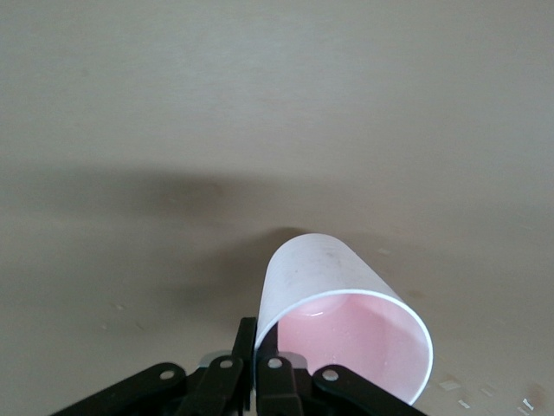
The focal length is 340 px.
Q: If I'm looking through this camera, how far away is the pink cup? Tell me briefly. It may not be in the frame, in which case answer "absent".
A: The camera is 20.1cm from the pink cup.
